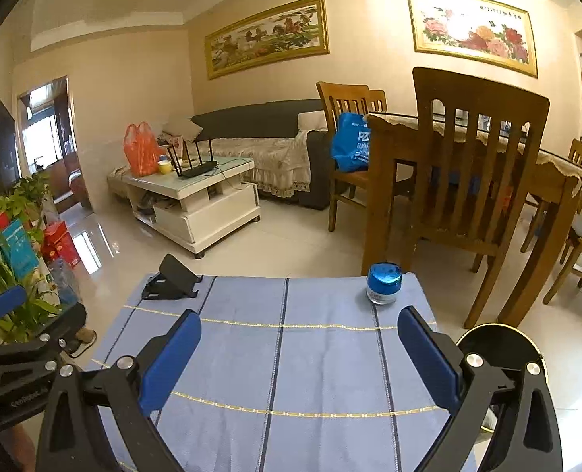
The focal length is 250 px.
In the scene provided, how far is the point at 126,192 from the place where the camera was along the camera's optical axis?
2.24m

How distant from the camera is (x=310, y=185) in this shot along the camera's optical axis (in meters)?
1.74

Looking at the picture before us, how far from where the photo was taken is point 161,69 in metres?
2.58

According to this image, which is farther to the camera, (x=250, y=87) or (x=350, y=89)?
(x=250, y=87)

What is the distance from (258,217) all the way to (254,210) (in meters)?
0.08

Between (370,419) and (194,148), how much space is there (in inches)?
111.87

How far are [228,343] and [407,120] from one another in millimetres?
765

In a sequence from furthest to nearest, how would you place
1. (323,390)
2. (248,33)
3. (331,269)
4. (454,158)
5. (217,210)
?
(248,33) → (217,210) → (331,269) → (454,158) → (323,390)

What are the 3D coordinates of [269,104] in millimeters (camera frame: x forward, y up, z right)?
(2396, 1447, -243)

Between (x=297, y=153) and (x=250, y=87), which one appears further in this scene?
(x=250, y=87)

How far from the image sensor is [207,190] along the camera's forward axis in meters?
1.52

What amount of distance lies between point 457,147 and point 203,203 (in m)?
1.32

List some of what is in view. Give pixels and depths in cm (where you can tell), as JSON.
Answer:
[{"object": "round black bin", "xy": [499, 354]}, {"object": "black folding stand", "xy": [174, 281], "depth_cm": 45.4}, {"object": "dining table", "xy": [475, 160], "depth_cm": 54.6}, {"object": "blue lid", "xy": [384, 283], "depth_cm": 39.2}, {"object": "blue cloth", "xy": [296, 362], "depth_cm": 33.2}]

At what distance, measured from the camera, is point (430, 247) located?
131.8 centimetres

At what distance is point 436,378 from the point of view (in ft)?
0.21

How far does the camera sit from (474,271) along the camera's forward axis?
107.1 cm

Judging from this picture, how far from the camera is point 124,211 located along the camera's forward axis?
2.30 meters

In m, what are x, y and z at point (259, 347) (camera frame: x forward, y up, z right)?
(0.359, -0.177, -0.051)
